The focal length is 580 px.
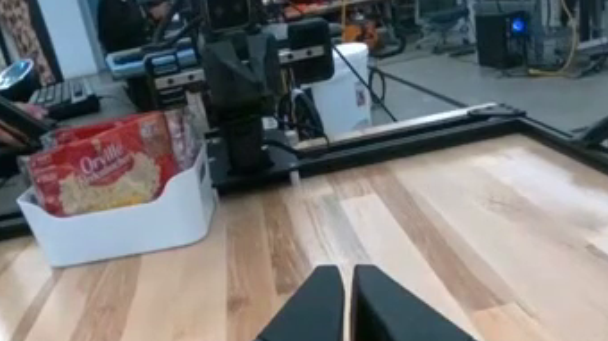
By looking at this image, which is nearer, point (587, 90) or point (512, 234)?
point (512, 234)

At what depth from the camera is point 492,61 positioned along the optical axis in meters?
5.03

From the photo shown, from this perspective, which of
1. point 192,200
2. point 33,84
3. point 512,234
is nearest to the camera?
point 512,234

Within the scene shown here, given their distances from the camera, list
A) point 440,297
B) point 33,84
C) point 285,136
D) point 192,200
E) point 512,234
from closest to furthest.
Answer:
point 440,297
point 512,234
point 192,200
point 285,136
point 33,84

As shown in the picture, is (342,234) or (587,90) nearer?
(342,234)

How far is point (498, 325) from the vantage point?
396 millimetres

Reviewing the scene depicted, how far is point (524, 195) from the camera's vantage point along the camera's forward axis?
594 mm

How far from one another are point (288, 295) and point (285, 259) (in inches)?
2.63

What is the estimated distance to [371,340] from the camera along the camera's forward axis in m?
0.08

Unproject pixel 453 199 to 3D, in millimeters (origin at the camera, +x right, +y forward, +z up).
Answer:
(157, 615, -31)

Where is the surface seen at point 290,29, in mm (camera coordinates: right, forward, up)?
(-14, 598, 144)

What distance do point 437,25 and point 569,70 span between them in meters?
1.18

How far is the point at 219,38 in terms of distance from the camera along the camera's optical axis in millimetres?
580

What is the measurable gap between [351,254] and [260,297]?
9.9 centimetres

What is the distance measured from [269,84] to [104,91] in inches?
36.10

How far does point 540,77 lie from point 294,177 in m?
4.34

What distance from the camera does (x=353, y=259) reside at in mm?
525

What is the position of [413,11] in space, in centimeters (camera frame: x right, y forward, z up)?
(96.9, 519.2, 140.4)

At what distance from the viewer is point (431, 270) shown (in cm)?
48.5

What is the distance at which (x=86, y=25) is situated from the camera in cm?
474.6

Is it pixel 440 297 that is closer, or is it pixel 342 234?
pixel 440 297

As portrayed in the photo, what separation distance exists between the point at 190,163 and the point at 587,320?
42.7cm

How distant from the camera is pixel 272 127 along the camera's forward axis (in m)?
0.88
